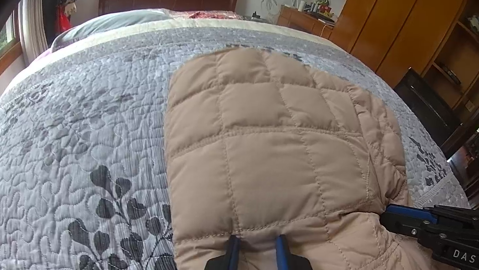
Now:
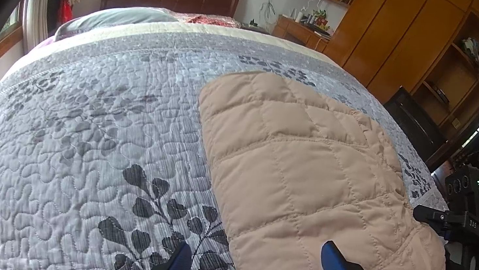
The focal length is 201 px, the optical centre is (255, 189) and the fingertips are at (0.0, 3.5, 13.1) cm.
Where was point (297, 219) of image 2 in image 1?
[241, 234]
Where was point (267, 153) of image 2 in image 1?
[216, 151]
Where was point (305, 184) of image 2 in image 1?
[256, 192]
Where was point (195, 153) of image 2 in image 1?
[161, 148]
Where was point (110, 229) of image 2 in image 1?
[77, 230]
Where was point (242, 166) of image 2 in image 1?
[189, 166]
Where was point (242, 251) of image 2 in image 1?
[182, 260]
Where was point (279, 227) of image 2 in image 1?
[223, 241]
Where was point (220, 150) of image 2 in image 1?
[173, 147]
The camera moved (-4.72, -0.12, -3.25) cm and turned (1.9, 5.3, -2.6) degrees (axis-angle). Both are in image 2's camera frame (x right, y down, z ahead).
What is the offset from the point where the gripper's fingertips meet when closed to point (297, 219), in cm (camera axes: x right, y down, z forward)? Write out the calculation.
Match in image 1: (241, 234)
Lens distortion: small
Corrected for the turn = (241, 234) rotated by (-1.9, -5.3, 2.6) degrees = (220, 240)
Disparity in x = 220 - 297 = -77 px
Pixels from centre = 220 - 255 = -35 px
Depth = (focal length * move right - pixels from centre * move ahead) / disparity = (201 * (-4.72) - (-35) * (-3.25)) / (-77) = (-948.72 - 113.75) / (-77) = -1062.47 / (-77) = 13.8 cm
Right of the camera = (x - centre x) * depth / focal length = (297 - 255) * 13.8 / 201 = 2.9 cm
Down from the camera = (y - centre y) * depth / focal length = (219 - 189) * 13.8 / 201 = 2.1 cm
Offset = (right, down, depth) - fingertips = (2.9, 2.1, 13.8) - (0.0, 3.5, 13.1) = (2.9, -1.4, 0.7) cm
Between the fingers? maybe
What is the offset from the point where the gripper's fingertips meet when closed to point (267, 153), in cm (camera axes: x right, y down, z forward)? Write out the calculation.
Match in image 1: (216, 151)
Lens distortion: small
Corrected for the turn = (216, 151) rotated by (-1.9, -5.3, 2.6) degrees = (198, 155)
Disparity in x = 198 - 267 = -69 px
Pixels from centre = 198 - 255 = -57 px
Depth = (focal length * move right - pixels from centre * move ahead) / disparity = (201 * (-4.72) - (-57) * (-3.25)) / (-69) = (-948.72 - 185.25) / (-69) = -1133.97 / (-69) = 16.4 cm
Right of the camera = (x - centre x) * depth / focal length = (267 - 255) * 16.4 / 201 = 1.0 cm
Down from the camera = (y - centre y) * depth / focal length = (153 - 189) * 16.4 / 201 = -2.9 cm
Offset = (right, down, depth) - fingertips = (1.0, -2.9, 16.4) - (0.0, 3.5, 13.1) = (1.0, -6.4, 3.3) cm
Between the fingers? no
